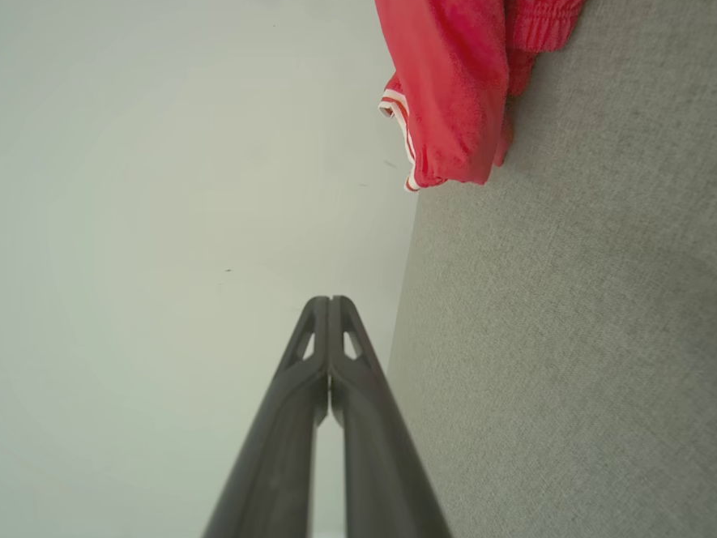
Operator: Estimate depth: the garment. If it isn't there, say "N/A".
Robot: About 170 mm.
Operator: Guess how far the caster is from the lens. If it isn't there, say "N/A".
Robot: N/A
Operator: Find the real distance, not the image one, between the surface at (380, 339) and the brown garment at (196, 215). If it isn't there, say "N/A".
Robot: N/A
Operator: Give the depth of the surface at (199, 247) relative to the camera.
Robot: About 544 mm.
